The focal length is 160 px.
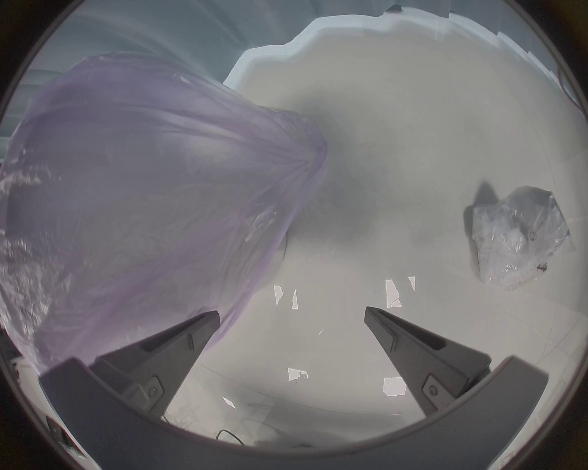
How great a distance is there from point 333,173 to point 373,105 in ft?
0.40

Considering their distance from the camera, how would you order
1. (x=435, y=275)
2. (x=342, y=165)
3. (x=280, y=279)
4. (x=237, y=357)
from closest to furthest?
1. (x=435, y=275)
2. (x=342, y=165)
3. (x=280, y=279)
4. (x=237, y=357)

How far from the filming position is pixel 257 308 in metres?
0.24

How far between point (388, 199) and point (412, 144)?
82 mm

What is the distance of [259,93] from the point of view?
247 millimetres

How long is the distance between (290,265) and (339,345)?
0.430 ft

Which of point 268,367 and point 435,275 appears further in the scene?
point 268,367

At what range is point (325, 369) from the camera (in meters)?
0.19

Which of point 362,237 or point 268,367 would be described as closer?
point 362,237

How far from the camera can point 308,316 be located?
0.671 ft

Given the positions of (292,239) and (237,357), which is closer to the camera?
(292,239)

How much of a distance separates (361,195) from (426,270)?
11.8cm

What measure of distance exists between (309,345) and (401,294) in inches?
5.68

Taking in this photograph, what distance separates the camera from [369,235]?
177mm

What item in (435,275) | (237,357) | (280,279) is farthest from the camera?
(237,357)

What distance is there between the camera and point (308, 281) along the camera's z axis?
20.7 centimetres

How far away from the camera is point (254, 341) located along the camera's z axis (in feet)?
0.80

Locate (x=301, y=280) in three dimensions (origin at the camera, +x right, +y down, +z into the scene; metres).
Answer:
(0.010, 0.060, 0.211)

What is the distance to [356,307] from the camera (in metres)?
0.18

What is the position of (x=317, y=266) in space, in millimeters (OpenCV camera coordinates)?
(30, 39, 203)

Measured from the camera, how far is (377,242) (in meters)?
0.17

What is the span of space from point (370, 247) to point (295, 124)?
20.3 cm

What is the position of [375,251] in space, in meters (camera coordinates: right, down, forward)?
(0.095, 0.018, 0.174)
